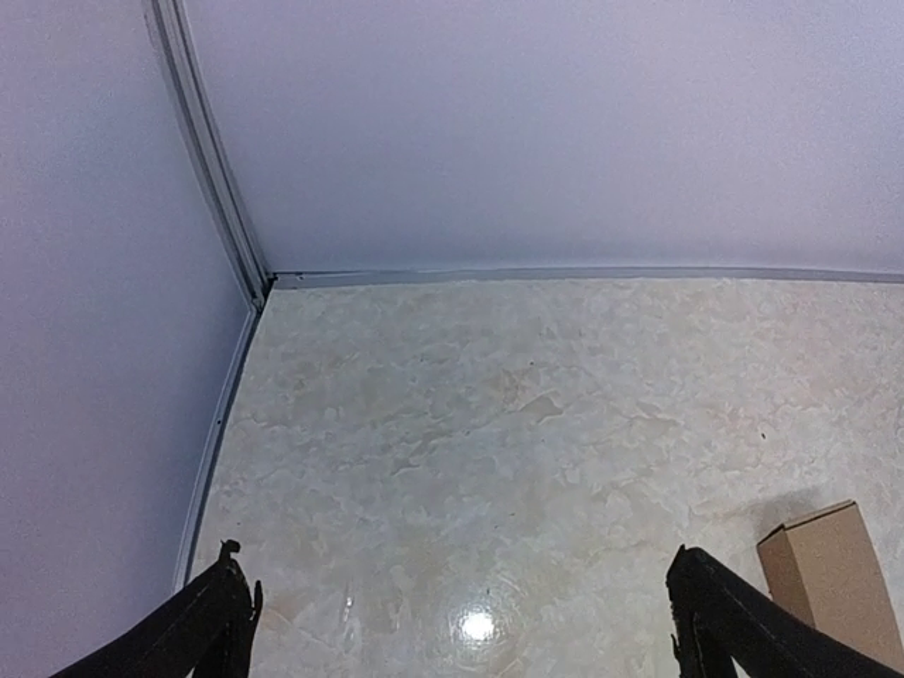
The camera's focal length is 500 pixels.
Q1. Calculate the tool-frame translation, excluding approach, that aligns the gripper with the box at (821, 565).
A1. 303 mm to the right / 214 mm down

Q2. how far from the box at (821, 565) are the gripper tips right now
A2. 392 mm

